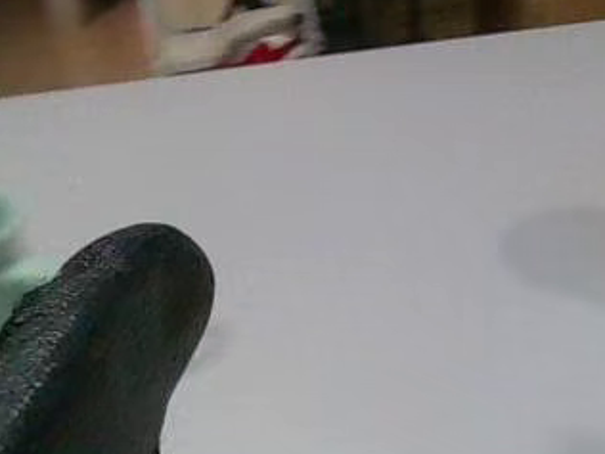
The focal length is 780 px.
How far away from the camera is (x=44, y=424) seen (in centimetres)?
6.5

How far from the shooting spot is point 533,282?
357 millimetres

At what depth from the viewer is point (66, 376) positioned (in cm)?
6.8

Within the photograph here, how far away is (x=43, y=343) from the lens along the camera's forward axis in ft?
0.233

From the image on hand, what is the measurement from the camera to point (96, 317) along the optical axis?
0.247 ft

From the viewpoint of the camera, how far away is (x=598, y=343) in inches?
12.29

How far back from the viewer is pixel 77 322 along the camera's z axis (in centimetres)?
7.4

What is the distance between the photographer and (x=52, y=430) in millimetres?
65
